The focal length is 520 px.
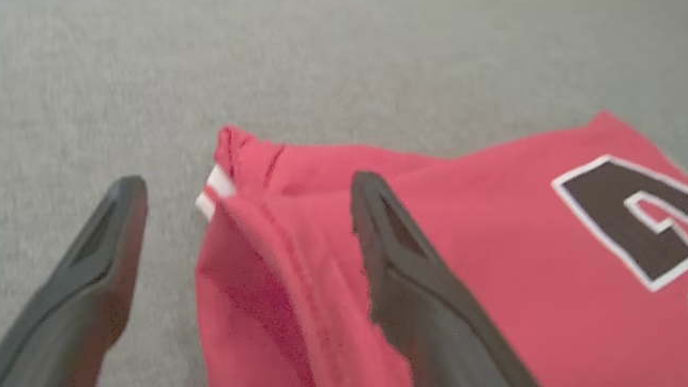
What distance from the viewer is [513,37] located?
0.314m

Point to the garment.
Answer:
[525, 336]

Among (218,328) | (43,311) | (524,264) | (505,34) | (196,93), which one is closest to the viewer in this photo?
(43,311)

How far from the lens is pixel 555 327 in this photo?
5.90 inches

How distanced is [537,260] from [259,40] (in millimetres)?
150

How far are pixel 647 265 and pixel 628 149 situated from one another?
5.2 cm

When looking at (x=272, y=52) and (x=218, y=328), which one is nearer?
(x=218, y=328)

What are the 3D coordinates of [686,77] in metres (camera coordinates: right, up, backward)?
(0.209, 0.073, -0.354)

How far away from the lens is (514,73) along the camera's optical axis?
285mm

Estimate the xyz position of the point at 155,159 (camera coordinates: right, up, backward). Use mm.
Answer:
(-65, 11, -174)

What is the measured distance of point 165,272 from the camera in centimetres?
15.2

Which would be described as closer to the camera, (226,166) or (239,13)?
(226,166)

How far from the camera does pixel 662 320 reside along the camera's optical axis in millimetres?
163

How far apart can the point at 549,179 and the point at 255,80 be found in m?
0.116

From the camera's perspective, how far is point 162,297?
148mm

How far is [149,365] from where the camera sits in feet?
0.449

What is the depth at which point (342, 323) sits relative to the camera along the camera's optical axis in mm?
110

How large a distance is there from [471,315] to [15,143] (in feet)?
0.506
